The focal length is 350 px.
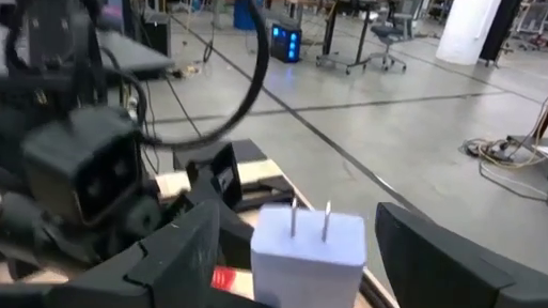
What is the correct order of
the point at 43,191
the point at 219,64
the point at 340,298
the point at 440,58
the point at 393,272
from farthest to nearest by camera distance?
the point at 440,58, the point at 219,64, the point at 43,191, the point at 340,298, the point at 393,272

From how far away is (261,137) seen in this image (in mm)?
2981

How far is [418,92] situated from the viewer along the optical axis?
14.461ft

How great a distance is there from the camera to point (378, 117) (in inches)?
141.99

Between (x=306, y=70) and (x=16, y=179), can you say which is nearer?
(x=16, y=179)

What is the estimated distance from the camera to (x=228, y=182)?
261 mm

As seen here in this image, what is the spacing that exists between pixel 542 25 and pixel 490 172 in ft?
13.33

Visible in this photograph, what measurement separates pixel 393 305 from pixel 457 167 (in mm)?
2687

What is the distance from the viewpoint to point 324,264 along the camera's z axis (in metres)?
0.13

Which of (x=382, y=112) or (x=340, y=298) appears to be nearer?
(x=340, y=298)

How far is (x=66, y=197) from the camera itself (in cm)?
16.1

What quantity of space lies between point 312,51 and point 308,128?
2.71 m

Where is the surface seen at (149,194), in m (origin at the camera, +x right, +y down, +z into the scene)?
(-0.075, 0.024, 0.207)

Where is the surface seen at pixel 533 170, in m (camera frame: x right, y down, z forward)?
(2.161, 0.138, 2.935)

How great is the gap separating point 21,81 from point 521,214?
2.90 meters

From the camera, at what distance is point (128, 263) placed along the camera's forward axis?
0.214 ft

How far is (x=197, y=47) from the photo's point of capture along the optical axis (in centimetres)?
521.9
